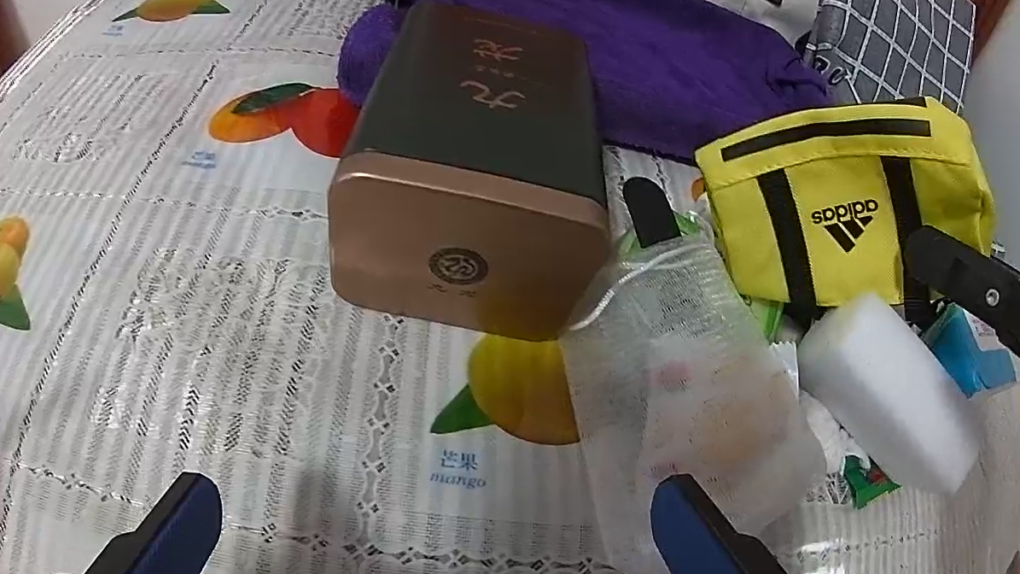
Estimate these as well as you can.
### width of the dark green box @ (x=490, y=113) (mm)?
75 millimeters

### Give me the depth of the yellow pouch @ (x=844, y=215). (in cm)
13.4 centimeters

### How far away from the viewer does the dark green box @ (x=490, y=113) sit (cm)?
15.1 centimeters

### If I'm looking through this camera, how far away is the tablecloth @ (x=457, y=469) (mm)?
157 millimeters

